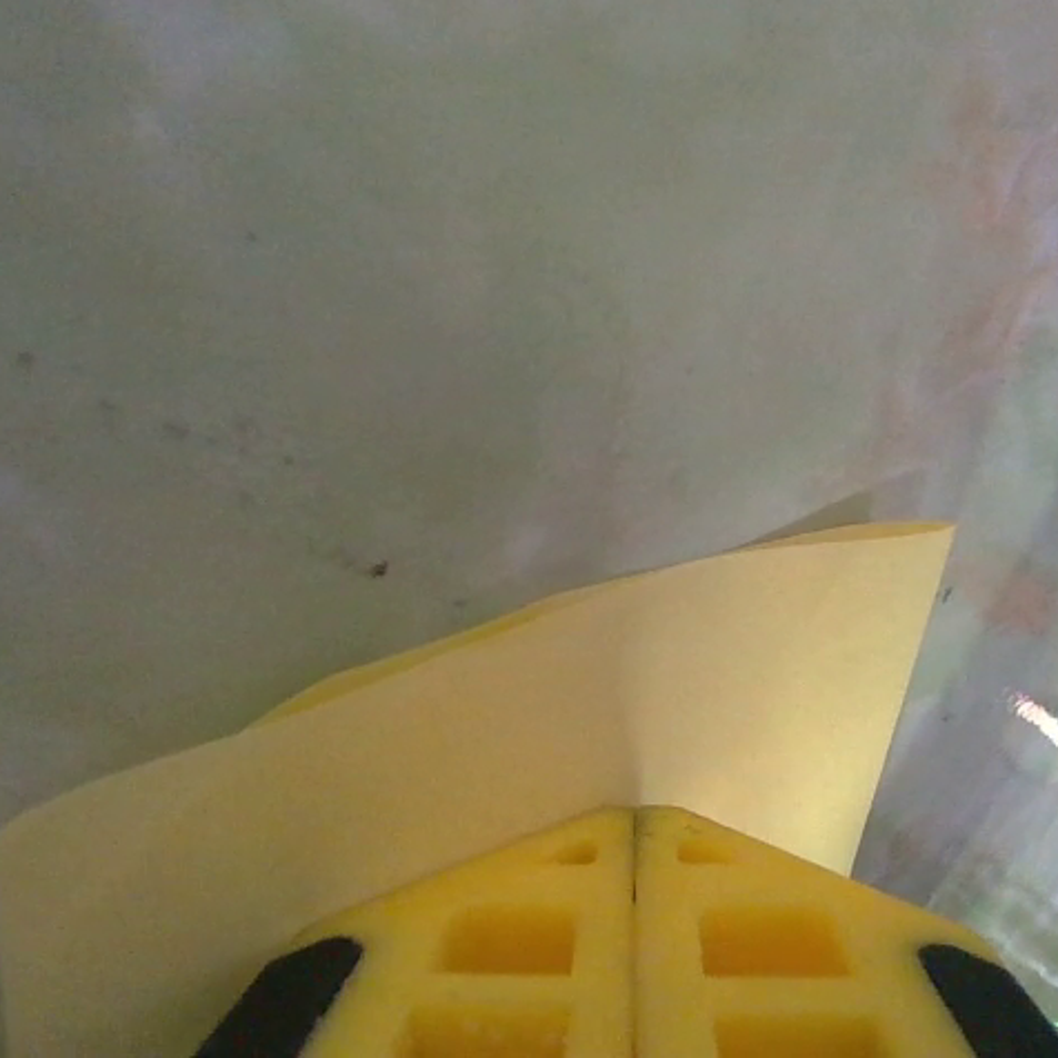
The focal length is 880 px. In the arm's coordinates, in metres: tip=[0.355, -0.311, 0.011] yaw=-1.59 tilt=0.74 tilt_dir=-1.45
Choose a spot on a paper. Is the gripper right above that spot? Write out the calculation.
Paper: pixel (625, 703)
Going straight down, the gripper lands at: (634, 797)
Offset right in the picture ≈ -0.004 m
Offset up in the picture ≈ 0.016 m
Picture right, in the arm's axes = (cos(yaw), sin(yaw)) = (cos(-1.59), sin(-1.59)) = (-0.019, -1.000)
Picture up, in the arm's axes = (-sin(yaw), cos(yaw)) = (1.000, -0.019)
Move = offset right * picture right + offset up * picture up = -0.004 * (-0.019, -1.000) + 0.016 * (1.000, -0.019) = (0.016, 0.004) m
New position = tip + move = (0.355, -0.311) + (0.016, 0.004) = (0.371, -0.307) m
Distance to move = sqrt(0.016^2 + 0.004^2) = 0.016 m
Lined up (within 0.02 m)? 0.016 < 0.02, so yes
